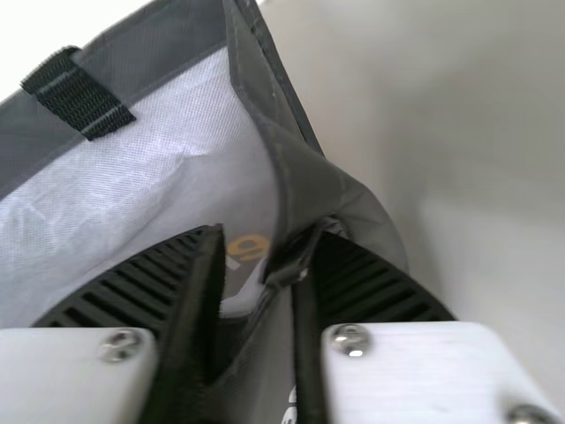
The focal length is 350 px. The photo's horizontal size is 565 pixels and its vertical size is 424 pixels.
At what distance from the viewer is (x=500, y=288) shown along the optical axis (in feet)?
0.855

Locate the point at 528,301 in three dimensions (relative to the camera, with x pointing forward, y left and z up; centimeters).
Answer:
(24.8, -17.7, -6.5)

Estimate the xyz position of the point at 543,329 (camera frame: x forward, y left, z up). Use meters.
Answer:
(0.250, -0.190, -0.086)

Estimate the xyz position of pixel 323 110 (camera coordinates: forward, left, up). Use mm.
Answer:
(319, -37, 92)

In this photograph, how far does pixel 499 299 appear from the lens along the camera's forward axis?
26.6 cm

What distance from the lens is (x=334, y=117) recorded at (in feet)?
1.035

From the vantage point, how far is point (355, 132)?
1.027 ft

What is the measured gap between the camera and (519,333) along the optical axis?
271 mm

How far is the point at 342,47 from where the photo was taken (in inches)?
11.53

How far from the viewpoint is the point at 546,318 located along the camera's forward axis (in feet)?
0.797

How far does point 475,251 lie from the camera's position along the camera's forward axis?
0.261m

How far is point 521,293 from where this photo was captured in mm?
250
